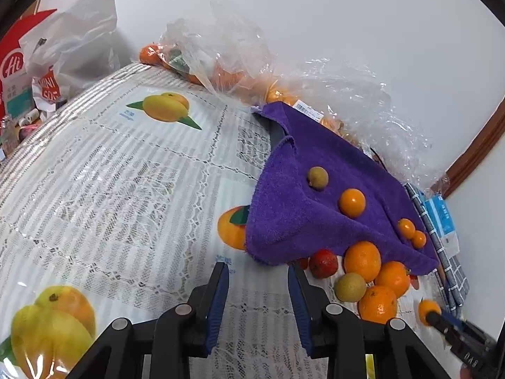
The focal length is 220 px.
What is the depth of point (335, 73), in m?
0.376
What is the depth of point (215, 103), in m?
0.266
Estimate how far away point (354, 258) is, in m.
0.178
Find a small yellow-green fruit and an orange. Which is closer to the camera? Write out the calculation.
Small yellow-green fruit: pixel (317, 177), depth: about 23.3 cm
Orange: pixel (362, 259), depth: about 17.4 cm
Compare the depths: 17.4 < 23.3
Closer: orange
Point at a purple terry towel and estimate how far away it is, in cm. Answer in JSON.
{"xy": [293, 219], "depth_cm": 15.3}
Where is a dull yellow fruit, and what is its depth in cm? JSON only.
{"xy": [163, 108], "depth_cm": 20.2}
